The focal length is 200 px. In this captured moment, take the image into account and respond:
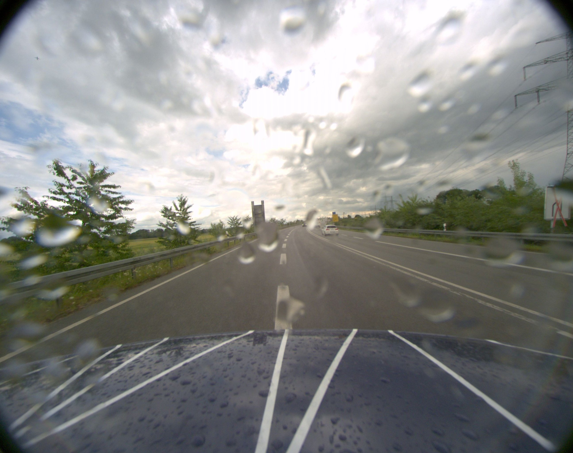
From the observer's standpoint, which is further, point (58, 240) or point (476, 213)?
point (476, 213)

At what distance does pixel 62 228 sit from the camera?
10.0 meters

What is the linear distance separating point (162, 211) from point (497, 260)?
77.5 feet

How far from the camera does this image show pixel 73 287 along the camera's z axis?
4.24 meters

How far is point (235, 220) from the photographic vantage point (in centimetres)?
3965

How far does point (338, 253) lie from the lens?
36.4 feet

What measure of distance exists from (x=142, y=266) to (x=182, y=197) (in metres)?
15.2

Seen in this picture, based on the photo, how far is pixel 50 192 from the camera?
892cm

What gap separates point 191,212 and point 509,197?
26.5 m

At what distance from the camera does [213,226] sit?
101 ft

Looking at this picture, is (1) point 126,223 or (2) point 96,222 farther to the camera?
(1) point 126,223

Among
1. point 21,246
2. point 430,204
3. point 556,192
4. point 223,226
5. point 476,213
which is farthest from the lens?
point 223,226

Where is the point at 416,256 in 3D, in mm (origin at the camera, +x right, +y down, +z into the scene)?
(6070, 1313, 9480)

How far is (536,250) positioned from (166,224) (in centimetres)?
2608

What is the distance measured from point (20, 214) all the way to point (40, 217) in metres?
0.77

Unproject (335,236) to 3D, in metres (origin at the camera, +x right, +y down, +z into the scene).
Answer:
(6.00, 0.96, 25.17)

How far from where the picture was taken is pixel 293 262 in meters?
8.84

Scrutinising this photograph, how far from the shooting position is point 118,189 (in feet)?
33.5

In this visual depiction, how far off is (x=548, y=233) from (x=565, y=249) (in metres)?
2.79

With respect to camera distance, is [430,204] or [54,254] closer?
[54,254]

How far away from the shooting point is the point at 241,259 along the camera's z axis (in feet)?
33.4

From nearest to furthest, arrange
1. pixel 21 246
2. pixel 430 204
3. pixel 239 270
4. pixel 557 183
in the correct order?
pixel 239 270 < pixel 21 246 < pixel 557 183 < pixel 430 204

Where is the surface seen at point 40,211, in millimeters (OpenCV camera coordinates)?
(-11394, -804, 9282)
